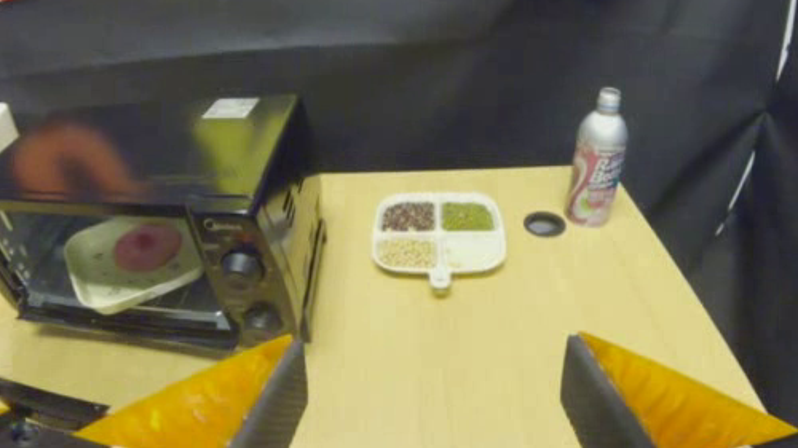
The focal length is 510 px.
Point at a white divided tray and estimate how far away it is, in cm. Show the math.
Position in the image: (431, 252)
Opposite edges: (372, 241), (505, 241)
Size in the image = 505 - 372 = 133 px
Physical size ≈ 15.5 cm
Distance from the camera = focal length × physical size / size in the image = 510 × 15.5 / 133 = 59.4 cm
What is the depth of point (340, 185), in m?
0.739
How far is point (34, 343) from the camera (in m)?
0.404
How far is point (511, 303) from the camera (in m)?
0.504
